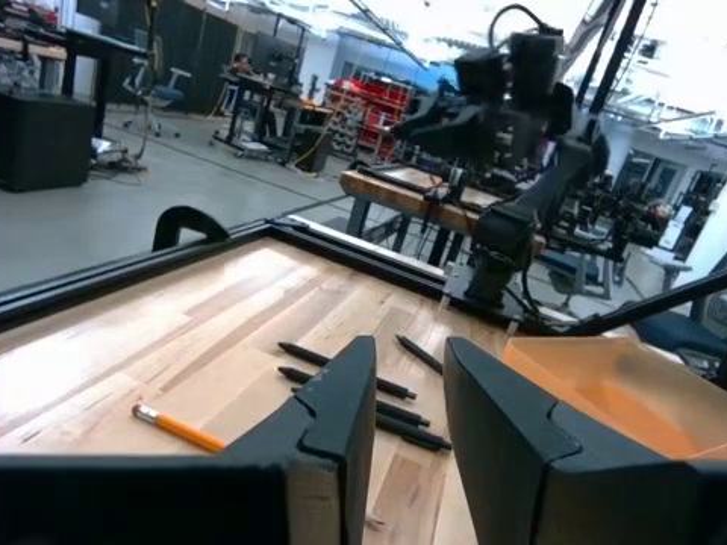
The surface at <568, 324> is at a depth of 73 centimeters.
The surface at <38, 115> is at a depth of 278 centimeters.
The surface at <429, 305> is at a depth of 73 centimeters.
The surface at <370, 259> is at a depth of 82 centimeters.
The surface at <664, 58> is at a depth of 409 centimeters.
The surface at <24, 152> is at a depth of 278 centimeters.
